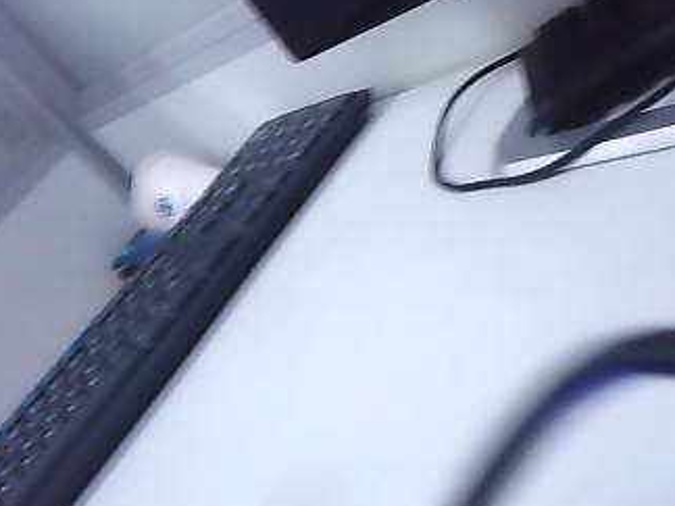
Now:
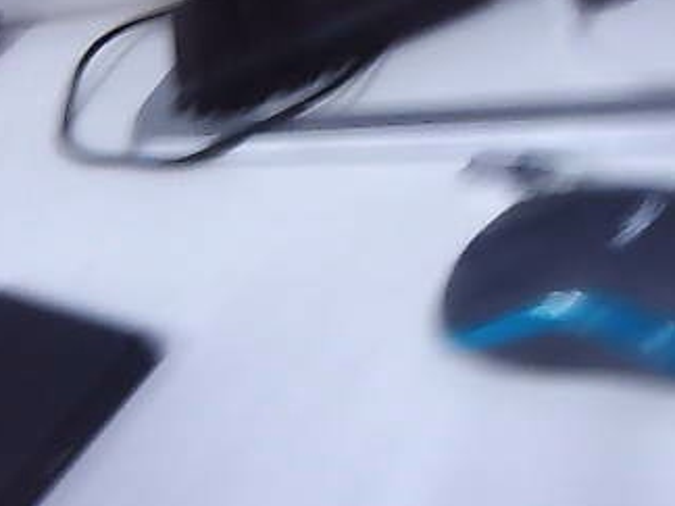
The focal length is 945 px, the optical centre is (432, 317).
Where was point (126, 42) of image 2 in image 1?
[482, 86]
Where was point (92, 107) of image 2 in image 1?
[458, 145]
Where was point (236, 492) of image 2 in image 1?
[629, 438]
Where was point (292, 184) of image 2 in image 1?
[649, 173]
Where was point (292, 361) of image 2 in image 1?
[668, 322]
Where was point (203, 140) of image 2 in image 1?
[559, 152]
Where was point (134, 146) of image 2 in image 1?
[498, 170]
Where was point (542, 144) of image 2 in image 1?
out of view
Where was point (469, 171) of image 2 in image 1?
out of view
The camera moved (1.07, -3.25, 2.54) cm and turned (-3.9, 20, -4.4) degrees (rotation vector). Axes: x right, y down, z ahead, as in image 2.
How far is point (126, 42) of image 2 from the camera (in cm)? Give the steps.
Same point in image 1: (482, 86)
Lens distortion: small
With the camera's turn undone = (482, 86) rotated by (3.9, -20, 4.4) degrees = (163, -3)
Shift in y = -3 − 42 = -45 px
Pixels from centre = -3 − 317 = -320 px
Depth = (focal length × move down − pixels from centre × move ahead) / shift = (945 × (-3.25) − (-320) × 2.54) / (-45) = (-3071.25 − (-812.8)) / (-45) = -2258.45 / (-45) = 50.2 cm
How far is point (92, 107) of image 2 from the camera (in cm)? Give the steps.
Same point in image 1: (458, 145)
Lens distortion: small
With the camera's turn undone = (458, 145) rotated by (3.9, -20, 4.4) degrees = (132, 56)
Shift in y = 56 − 107 = -51 px
Pixels from centre = 56 − 317 = -261 px
Depth = (focal length × move down − pixels from centre × move ahead) / shift = (945 × (-3.25) − (-261) × 2.54) / (-51) = (-3071.25 − (-662.94)) / (-51) = -2408.31 / (-51) = 47.2 cm
